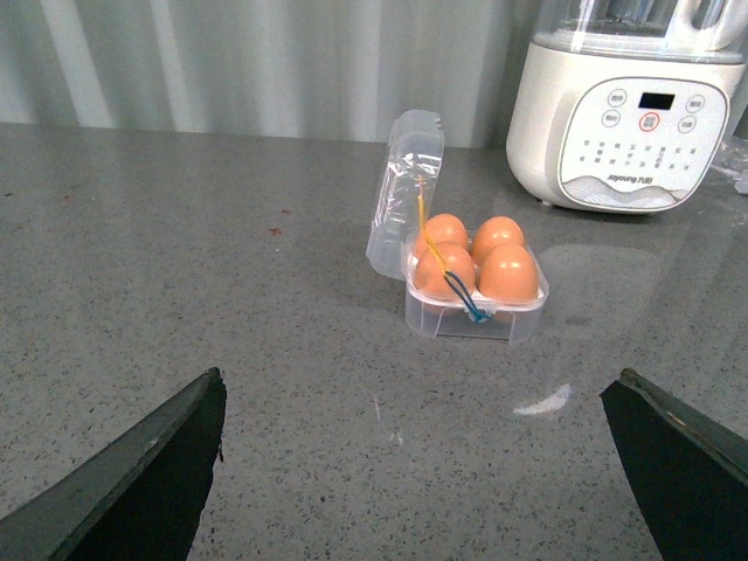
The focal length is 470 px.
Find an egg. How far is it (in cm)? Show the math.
Pixel: (499, 230)
Opposite edges: (473, 247), (518, 226)
Apparent span = √((518 − 473)² + (247 − 226)²) = 50 px
Actual span ≈ 3.8 cm
Depth = focal length × actual span / apparent span = 470 × 3.8 / 50 = 35.7 cm
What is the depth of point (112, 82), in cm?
71.7
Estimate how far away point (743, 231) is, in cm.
52.3
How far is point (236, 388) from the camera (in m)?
0.28
